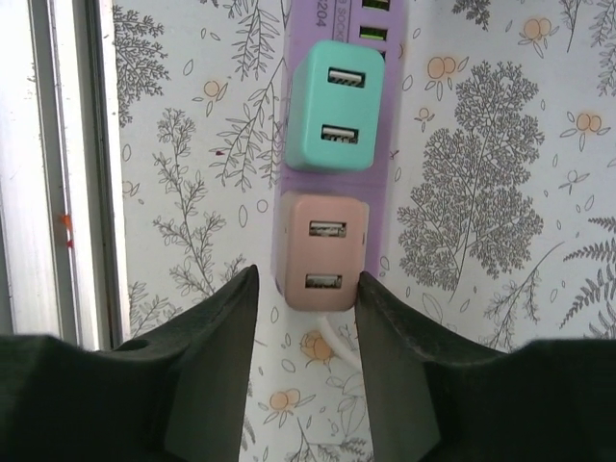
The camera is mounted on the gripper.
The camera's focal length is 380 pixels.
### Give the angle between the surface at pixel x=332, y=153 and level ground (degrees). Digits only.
1

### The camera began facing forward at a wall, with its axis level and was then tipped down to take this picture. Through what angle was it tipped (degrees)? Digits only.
78

